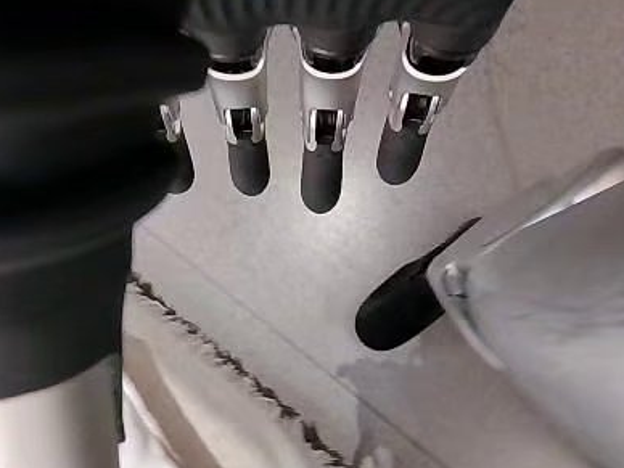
Judging from the image, how far is the point at (353, 213) from the point at (124, 139)?
A) 455.2 cm
B) 229.7 cm
C) 58.5 cm
D) 115.9 cm
C
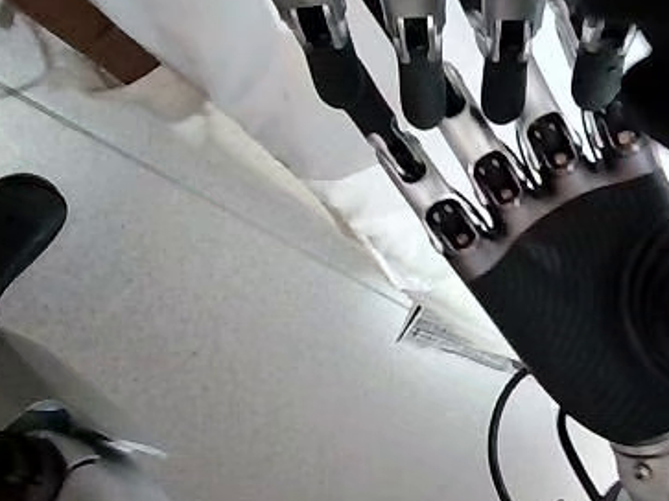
Judging from the image, how far is the point at (649, 319) from the point at (341, 465)?
A) 216.1 cm
B) 98.5 cm
C) 44.9 cm
D) 20.5 cm
B
